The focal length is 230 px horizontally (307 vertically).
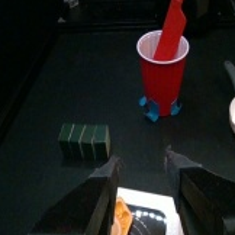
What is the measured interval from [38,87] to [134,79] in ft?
0.711

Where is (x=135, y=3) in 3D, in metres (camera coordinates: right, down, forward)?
(0.060, -0.278, 0.746)

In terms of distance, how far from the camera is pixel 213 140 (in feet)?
1.239

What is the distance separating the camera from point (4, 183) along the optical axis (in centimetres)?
38.5

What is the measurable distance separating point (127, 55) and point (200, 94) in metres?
0.205

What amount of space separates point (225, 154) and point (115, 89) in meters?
0.246

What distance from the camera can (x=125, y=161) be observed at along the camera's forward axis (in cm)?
37.5

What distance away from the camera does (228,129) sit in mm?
386

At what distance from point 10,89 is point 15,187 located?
0.637 feet

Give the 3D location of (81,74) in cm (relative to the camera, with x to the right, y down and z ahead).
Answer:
(-8.2, -7.5, 54.5)

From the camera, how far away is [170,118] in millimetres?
423

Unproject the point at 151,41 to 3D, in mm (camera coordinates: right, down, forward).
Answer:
(66, -109, 436)

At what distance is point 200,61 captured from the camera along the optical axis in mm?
523

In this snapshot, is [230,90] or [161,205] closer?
[161,205]

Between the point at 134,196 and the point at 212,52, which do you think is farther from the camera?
the point at 212,52

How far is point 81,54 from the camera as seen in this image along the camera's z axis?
59.7 centimetres

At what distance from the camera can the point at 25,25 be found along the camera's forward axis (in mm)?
558

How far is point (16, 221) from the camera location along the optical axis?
34.2 centimetres

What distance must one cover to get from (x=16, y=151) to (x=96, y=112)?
154 millimetres

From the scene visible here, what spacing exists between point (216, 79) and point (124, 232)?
33.6cm

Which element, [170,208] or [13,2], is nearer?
[170,208]
